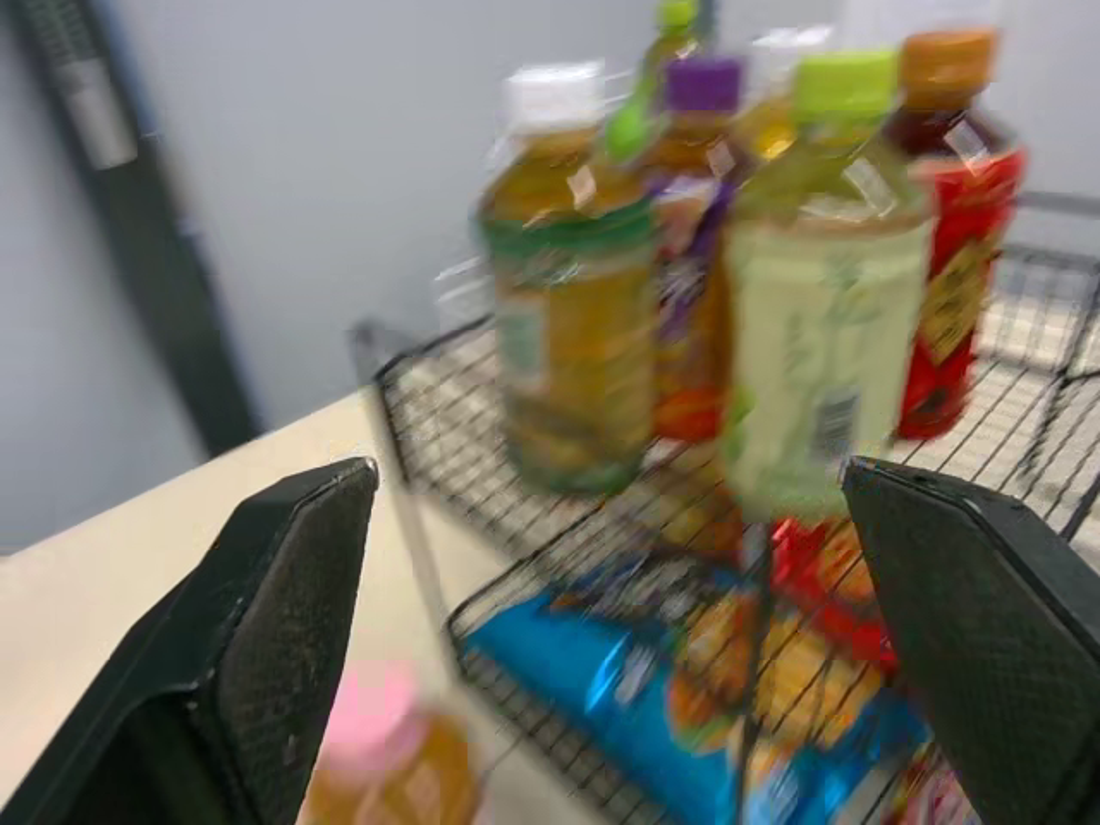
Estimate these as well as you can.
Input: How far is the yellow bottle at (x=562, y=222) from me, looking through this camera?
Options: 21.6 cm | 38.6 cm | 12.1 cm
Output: 21.6 cm
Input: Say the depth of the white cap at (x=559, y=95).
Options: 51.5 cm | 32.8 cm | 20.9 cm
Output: 20.9 cm
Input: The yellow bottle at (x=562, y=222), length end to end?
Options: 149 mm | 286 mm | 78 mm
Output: 149 mm
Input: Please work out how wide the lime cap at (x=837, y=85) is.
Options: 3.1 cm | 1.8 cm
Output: 1.8 cm
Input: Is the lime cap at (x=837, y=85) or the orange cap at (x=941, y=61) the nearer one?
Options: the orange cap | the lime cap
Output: the lime cap
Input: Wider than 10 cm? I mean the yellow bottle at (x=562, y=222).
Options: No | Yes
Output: No
